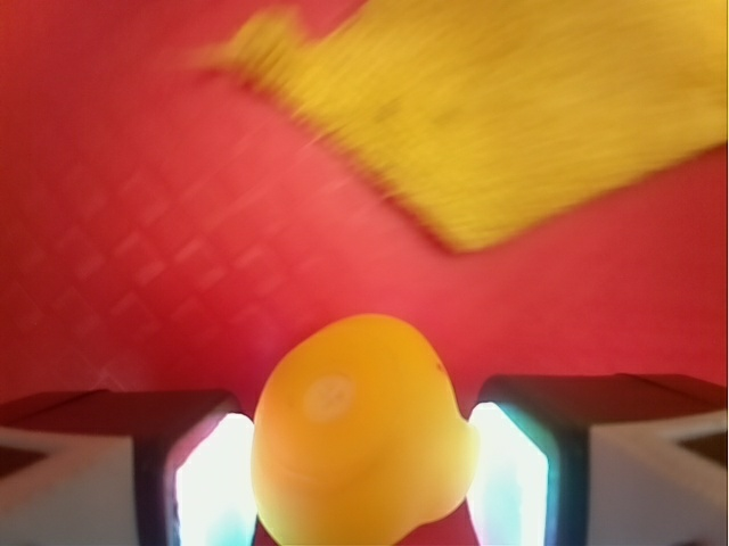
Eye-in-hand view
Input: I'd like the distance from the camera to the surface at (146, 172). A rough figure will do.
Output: 7 cm.
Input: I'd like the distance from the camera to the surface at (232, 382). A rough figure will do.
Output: 8 cm.
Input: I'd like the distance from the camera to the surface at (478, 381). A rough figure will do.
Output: 8 cm.
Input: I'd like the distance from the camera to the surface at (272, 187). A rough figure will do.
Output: 7 cm.
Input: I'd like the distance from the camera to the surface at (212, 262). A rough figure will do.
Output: 8 cm.
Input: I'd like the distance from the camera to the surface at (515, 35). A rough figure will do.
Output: 7 cm.
